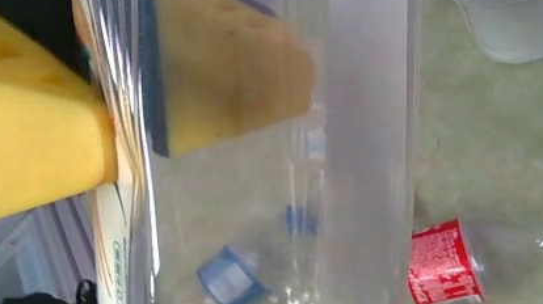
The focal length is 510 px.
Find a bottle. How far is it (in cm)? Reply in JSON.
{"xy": [467, 261], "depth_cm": 34.6}
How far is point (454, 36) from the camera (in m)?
0.491
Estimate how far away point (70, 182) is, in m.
0.088
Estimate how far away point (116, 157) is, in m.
0.090
